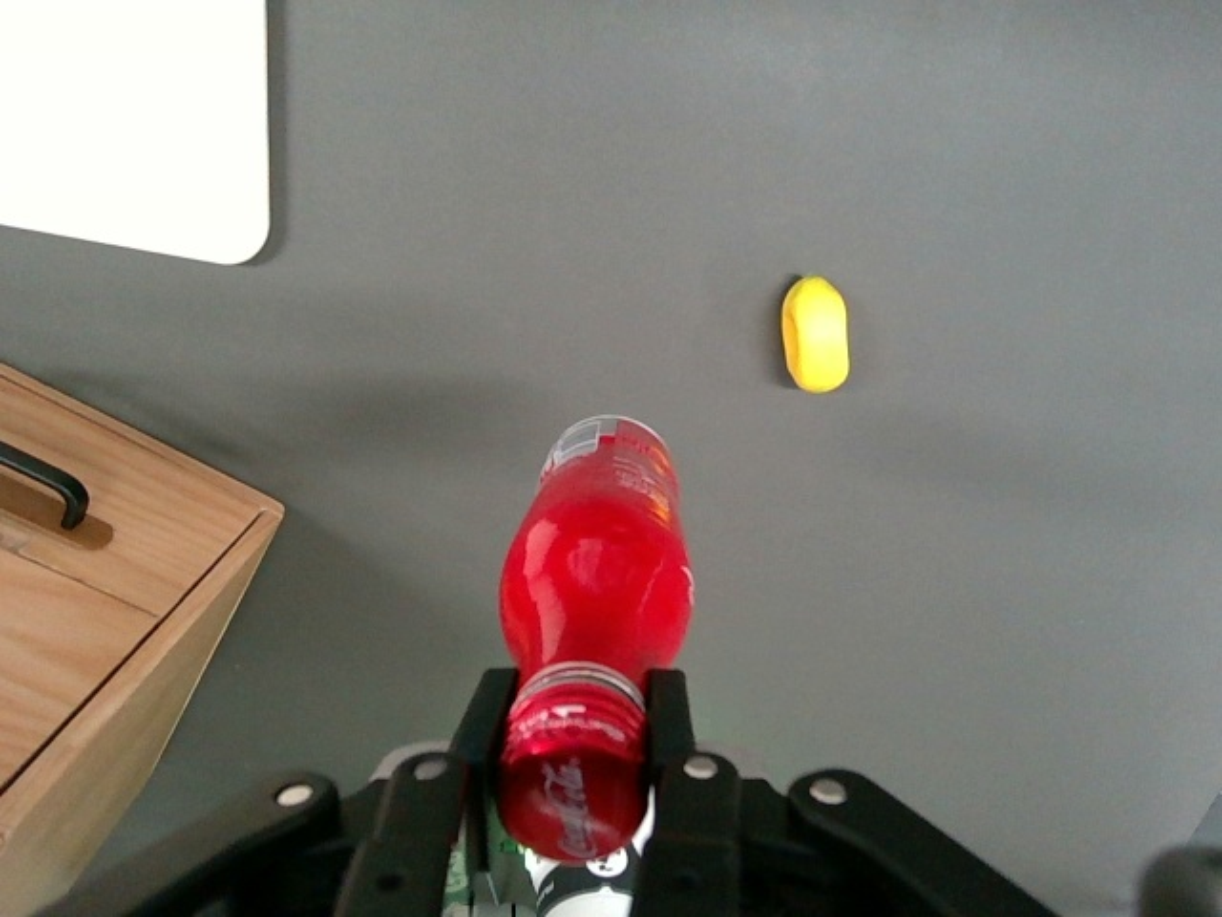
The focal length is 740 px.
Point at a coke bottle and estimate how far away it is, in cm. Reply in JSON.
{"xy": [596, 577], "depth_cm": 16.4}
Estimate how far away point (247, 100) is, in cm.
48.0
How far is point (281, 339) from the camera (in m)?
0.553
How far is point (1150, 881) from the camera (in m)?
0.855
